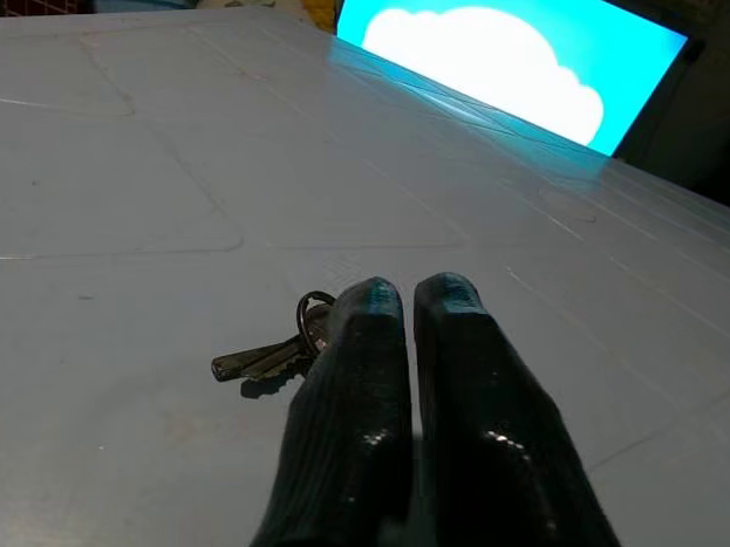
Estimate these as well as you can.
Estimate the distance between the camera and the table near column 128, row 166. Measure in cm.
18.3 centimeters
Estimate the distance between the camera and the spot at column 564, row 223. Measure in cm.
34.1 centimeters
Estimate the distance between the camera and the spot at column 717, row 455. Measure in cm.
16.6 centimeters
Estimate the distance between the camera and the spot at column 40, row 87. Measure in cm.
21.1 centimeters
Estimate the distance between the camera and the spot at column 633, row 390. Measure in cm.
18.1 centimeters
Estimate the distance between the camera and the spot at column 554, row 254. Measure in cm.
27.6 centimeters
